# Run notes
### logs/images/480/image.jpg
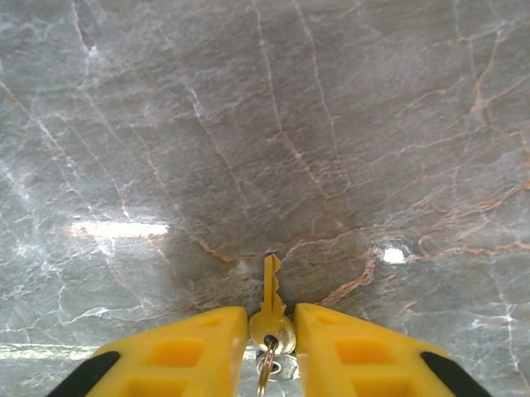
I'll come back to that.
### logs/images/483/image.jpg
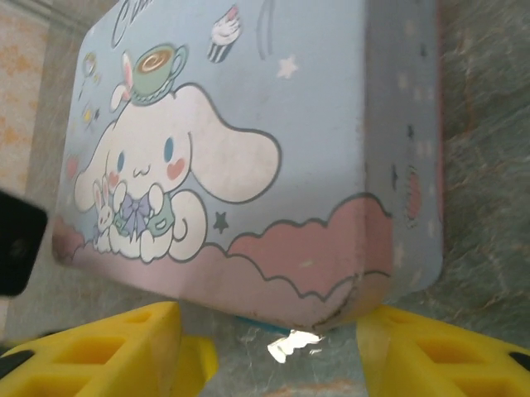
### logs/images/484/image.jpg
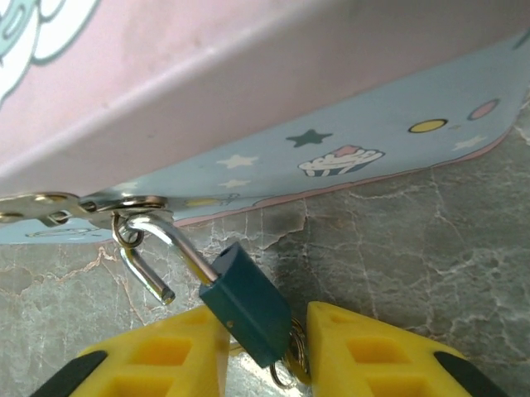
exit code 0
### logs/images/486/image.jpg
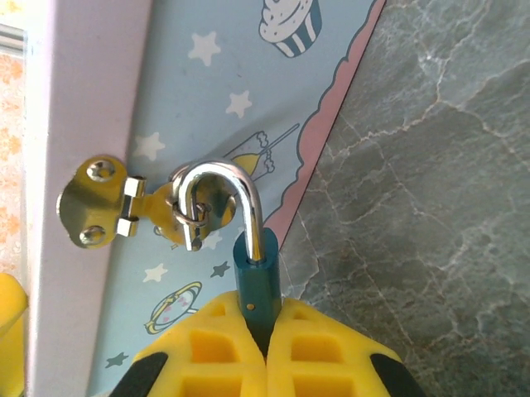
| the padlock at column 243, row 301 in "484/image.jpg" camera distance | 3.0in |
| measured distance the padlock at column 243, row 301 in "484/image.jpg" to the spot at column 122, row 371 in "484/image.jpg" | 1.1in |
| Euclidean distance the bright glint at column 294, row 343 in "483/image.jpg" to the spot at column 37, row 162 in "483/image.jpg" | 20.3in |
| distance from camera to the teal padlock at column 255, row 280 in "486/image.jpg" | 3.0in |
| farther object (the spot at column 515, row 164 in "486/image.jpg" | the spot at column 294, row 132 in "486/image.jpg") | the spot at column 294, row 132 in "486/image.jpg" |
